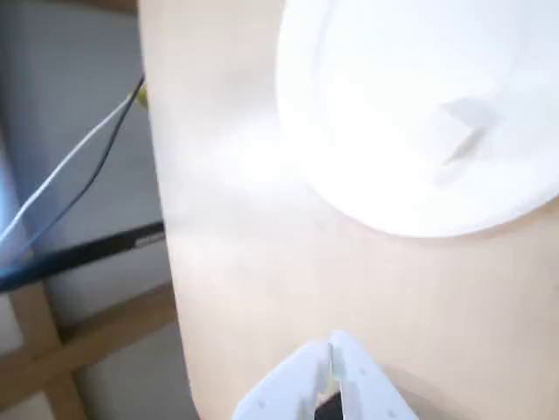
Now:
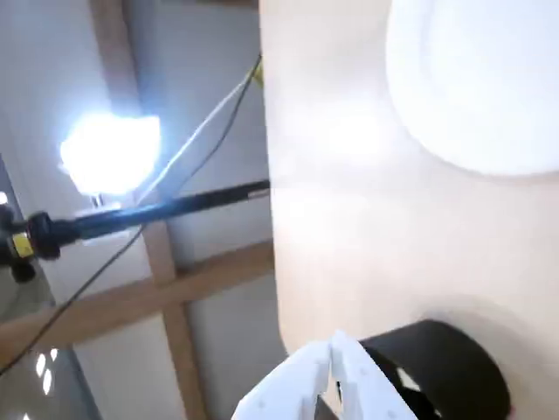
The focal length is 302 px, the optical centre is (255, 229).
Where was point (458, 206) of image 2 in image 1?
[367, 265]
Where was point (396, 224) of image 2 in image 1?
[306, 282]
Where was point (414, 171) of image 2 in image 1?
[319, 226]
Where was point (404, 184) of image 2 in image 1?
[311, 239]
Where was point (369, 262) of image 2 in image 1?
[282, 324]
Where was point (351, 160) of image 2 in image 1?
[252, 211]
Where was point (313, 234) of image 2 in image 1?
[219, 290]
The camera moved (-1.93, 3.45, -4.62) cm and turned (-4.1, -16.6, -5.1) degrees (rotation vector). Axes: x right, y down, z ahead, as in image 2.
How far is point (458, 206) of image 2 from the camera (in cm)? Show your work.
In image 1: (367, 265)
Lens distortion: small
Without the rotation = (367, 265) rotated by (4.1, 16.6, 5.1) degrees = (477, 263)
Parallax in y = 263 − 206 = 57 px
Pixels from centre = 263 − 229 = 34 px
Depth = (focal length × move down − pixels from centre × move ahead) / parallax = (302 × 3.45 − 34 × (-4.62)) / 57 = (1041.9 − (-157.08)) / 57 = 1198.98 / 57 = 21.0 cm
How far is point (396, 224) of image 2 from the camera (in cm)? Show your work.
In image 1: (306, 282)
Lens distortion: small
Without the rotation = (306, 282) rotated by (4.1, 16.6, 5.1) degrees = (398, 273)
Parallax in y = 273 − 224 = 49 px
Pixels from centre = 273 − 229 = 44 px
Depth = (focal length × move down − pixels from centre × move ahead) / parallax = (302 × 3.45 − 44 × (-4.62)) / 49 = (1041.9 − (-203.28)) / 49 = 1245.18 / 49 = 25.4 cm
